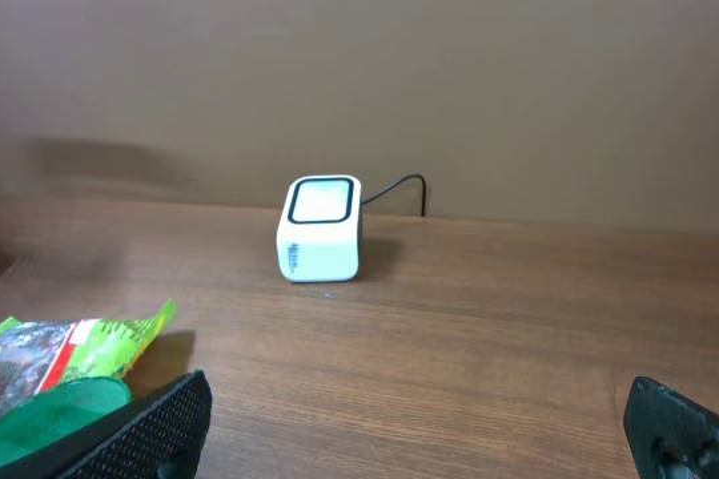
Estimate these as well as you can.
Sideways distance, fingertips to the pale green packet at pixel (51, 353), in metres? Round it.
left by 0.29 metres
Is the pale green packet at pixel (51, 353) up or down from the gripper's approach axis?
down
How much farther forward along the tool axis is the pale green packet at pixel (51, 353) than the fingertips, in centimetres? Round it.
20 centimetres
